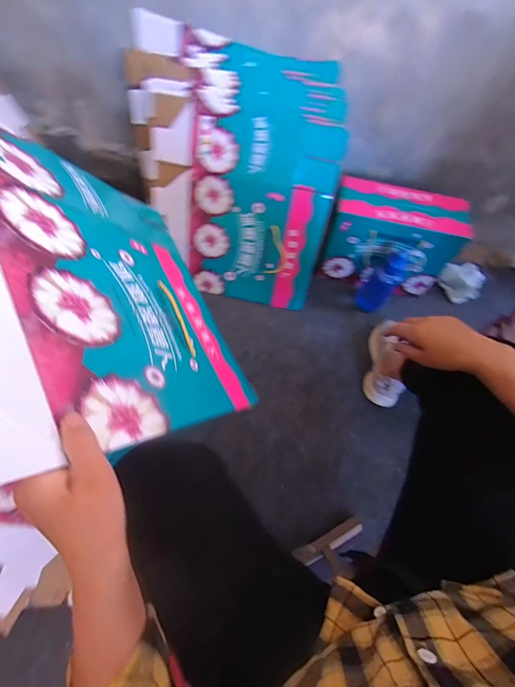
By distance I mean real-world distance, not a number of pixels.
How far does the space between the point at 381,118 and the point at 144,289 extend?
796mm

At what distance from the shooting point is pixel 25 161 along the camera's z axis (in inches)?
15.72

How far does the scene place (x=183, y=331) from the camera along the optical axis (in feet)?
1.575

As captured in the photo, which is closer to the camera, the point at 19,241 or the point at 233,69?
the point at 19,241

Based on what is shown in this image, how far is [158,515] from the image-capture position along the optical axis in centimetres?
43.8

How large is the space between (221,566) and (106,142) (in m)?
1.103

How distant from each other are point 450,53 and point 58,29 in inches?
34.69

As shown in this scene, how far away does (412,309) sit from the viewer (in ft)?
3.662

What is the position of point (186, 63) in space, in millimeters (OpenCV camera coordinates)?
(-162, -633, 712)

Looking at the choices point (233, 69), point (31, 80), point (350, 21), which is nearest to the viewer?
point (350, 21)

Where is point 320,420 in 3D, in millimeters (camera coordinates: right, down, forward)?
(160, 197, 803)

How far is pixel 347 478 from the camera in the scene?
0.745 meters

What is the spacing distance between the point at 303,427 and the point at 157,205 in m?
0.695

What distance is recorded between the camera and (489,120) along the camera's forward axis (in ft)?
2.697

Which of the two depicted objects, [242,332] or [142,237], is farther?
[242,332]

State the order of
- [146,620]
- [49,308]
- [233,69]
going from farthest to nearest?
1. [233,69]
2. [49,308]
3. [146,620]

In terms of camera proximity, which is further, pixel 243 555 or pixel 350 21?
pixel 350 21

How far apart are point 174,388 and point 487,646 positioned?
0.357 metres

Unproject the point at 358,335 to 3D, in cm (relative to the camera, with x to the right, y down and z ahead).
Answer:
(29.7, -2.4, 92.3)

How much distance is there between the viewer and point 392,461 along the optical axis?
2.506 ft

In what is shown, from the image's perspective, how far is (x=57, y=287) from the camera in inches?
12.67

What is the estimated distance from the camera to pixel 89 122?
0.886 metres

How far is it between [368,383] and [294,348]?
0.722ft
